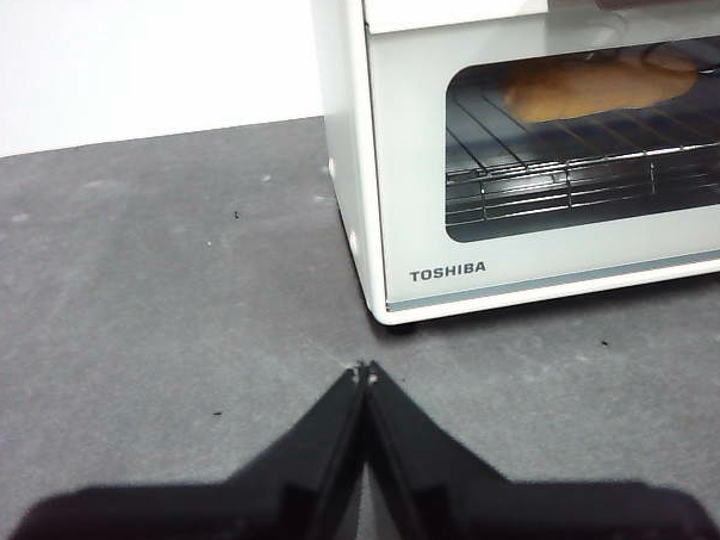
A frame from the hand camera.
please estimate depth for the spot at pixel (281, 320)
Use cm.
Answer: 35.4
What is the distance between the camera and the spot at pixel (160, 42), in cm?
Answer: 64.9
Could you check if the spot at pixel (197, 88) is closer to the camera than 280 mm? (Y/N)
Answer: N
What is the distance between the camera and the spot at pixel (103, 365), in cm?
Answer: 33.0
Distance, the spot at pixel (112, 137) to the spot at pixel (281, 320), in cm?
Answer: 47.7
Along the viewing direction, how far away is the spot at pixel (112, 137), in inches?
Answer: 27.4
